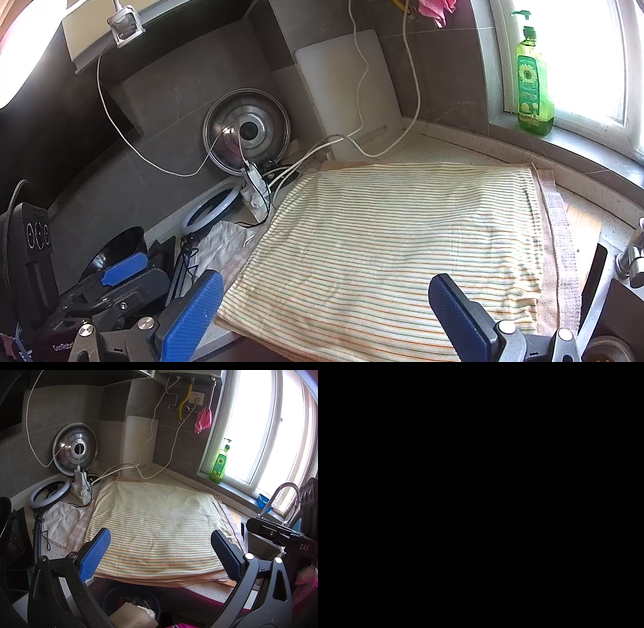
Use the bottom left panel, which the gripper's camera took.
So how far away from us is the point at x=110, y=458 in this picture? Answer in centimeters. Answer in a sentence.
In this image, the depth of the point at x=110, y=458 is roughly 65.4 centimeters.
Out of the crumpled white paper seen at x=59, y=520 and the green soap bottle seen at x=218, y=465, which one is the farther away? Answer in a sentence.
Between the crumpled white paper seen at x=59, y=520 and the green soap bottle seen at x=218, y=465, the greater distance from the camera belongs to the green soap bottle.
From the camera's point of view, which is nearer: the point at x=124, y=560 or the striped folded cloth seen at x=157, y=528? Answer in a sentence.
In the comparison between the point at x=124, y=560 and the striped folded cloth seen at x=157, y=528, the closer to the camera is the point at x=124, y=560.
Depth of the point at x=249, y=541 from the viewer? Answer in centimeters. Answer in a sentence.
Measured from the camera, the point at x=249, y=541 is 49.5 centimeters away.
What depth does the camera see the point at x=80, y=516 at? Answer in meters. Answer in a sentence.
The camera sees the point at x=80, y=516 at a depth of 0.383 meters.
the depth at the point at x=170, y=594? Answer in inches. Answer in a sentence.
The range from the camera to the point at x=170, y=594 is 16.1 inches.
